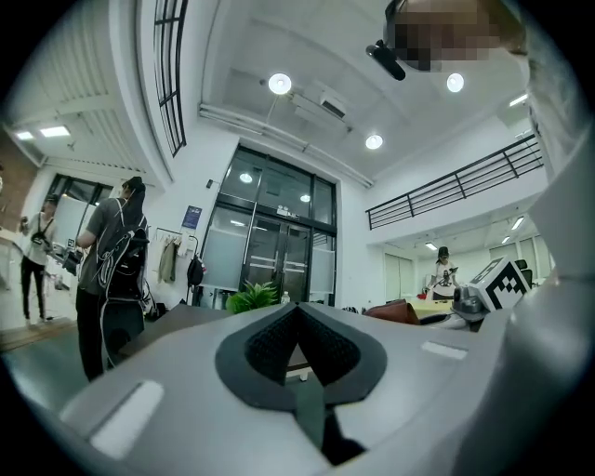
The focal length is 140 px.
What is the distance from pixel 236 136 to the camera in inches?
127.20

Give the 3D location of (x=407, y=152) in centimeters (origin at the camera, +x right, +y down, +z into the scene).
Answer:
(372.6, -277.9, 360.1)

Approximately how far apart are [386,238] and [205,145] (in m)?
5.75

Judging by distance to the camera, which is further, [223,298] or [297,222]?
[297,222]

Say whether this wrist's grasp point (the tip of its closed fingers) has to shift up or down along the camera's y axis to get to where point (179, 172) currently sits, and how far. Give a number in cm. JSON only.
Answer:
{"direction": "up", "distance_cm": 138.8}

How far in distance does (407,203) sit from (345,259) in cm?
263.9

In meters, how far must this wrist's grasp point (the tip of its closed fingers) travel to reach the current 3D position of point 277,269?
3.30

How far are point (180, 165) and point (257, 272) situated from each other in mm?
2975

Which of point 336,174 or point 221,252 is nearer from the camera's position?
point 221,252

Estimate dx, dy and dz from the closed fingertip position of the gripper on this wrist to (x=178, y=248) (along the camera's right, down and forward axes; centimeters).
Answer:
(-201.6, 19.0, 184.4)

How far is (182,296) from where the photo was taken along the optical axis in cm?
197.6

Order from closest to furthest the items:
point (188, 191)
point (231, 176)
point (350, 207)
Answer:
1. point (188, 191)
2. point (231, 176)
3. point (350, 207)

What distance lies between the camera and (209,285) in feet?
8.37

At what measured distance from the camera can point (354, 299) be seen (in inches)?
147.20

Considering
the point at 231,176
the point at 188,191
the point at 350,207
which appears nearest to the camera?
the point at 188,191

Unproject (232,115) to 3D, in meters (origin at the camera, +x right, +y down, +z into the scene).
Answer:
(-1.661, -3.082, 2.811)

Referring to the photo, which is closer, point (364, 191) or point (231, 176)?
point (231, 176)

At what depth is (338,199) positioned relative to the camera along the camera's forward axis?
15.182 ft

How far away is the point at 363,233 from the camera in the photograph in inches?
181.11

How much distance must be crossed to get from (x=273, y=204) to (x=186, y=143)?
8.902 ft

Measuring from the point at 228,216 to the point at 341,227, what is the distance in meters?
3.19

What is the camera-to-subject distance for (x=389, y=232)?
4.01 meters

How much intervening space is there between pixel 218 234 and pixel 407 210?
5.19 meters

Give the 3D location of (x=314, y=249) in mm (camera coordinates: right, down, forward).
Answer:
(500, 433, 3928)

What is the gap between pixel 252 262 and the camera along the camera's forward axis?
120.64 inches

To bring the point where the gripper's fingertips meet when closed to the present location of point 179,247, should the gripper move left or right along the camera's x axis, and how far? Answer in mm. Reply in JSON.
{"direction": "left", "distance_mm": 1959}

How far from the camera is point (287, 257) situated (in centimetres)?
346.6
